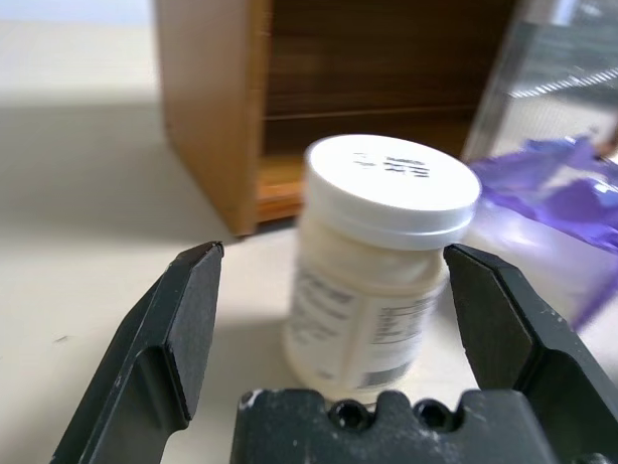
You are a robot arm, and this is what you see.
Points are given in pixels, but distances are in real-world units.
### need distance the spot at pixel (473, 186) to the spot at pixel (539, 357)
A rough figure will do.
68 millimetres

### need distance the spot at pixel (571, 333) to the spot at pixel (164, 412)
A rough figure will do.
76 millimetres

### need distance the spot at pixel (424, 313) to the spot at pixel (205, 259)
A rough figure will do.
76 millimetres

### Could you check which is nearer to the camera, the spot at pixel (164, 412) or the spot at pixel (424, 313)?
the spot at pixel (164, 412)

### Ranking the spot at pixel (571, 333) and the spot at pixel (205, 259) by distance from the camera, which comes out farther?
the spot at pixel (205, 259)

